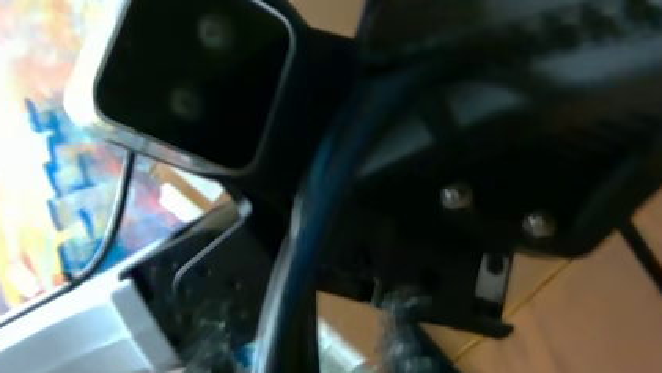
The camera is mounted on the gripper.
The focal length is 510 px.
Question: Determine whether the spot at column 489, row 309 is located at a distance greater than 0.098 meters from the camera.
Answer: Yes.

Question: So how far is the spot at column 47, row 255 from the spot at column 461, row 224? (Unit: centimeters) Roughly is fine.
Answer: Roughly 103 centimeters.

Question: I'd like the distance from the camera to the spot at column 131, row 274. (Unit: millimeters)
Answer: Roughly 234 millimeters.

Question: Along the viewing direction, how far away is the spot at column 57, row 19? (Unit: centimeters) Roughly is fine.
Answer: Roughly 86 centimeters.

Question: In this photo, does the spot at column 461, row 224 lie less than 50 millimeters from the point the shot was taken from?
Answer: No.

